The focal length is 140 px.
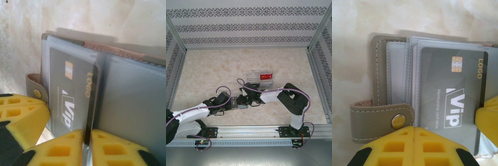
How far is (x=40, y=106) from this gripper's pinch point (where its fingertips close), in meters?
0.051

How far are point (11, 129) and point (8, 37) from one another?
172mm

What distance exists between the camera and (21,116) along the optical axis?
0.341 ft

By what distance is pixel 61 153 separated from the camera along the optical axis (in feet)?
0.235

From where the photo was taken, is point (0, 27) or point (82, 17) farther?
point (0, 27)

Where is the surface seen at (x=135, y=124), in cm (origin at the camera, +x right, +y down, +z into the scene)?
(2.6, 2.1, 6.6)

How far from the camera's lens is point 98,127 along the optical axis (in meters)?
0.087

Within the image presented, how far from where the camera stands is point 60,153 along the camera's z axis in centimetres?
7.2

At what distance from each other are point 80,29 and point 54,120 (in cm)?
8.1

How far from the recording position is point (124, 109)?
6.9cm

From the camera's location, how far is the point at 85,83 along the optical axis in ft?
0.271

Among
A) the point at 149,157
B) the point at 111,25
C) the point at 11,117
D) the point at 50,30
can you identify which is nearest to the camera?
the point at 149,157

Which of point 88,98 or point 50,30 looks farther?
point 50,30

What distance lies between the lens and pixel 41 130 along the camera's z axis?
0.120 metres

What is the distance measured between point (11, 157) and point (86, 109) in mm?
71

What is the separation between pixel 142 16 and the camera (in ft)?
0.210

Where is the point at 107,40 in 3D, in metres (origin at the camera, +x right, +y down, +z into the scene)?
(0.015, -0.025, 0.081)

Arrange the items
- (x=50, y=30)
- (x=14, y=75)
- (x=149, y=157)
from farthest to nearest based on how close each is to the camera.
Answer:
(x=14, y=75)
(x=50, y=30)
(x=149, y=157)

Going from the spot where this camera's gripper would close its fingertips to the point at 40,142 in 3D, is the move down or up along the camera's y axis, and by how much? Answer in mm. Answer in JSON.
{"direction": "down", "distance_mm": 47}

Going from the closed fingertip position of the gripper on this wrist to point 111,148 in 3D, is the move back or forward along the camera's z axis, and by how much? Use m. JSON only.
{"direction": "back", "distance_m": 0.023}

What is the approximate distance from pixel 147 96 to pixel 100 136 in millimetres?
37

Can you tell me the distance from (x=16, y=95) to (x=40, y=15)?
0.081m

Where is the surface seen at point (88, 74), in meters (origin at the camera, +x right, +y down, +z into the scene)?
(0.003, -0.005, 0.079)

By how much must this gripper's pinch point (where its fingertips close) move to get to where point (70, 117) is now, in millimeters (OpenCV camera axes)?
(-12, -11, 9)

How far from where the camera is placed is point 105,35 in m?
0.081

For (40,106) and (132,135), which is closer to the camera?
(132,135)

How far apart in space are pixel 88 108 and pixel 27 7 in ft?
0.442
